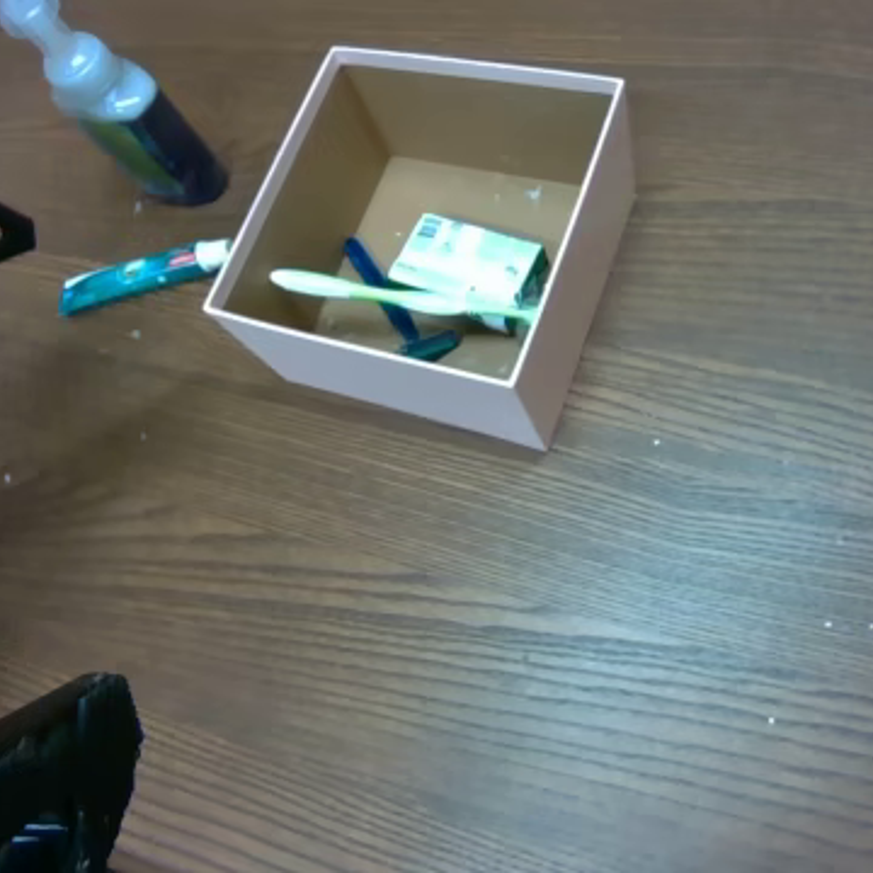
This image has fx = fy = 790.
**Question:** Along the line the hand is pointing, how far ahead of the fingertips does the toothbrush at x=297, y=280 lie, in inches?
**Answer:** about 15.5 in

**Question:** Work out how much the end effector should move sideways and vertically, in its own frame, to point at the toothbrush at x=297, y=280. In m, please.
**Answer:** 0.123 m left, then 0.041 m down

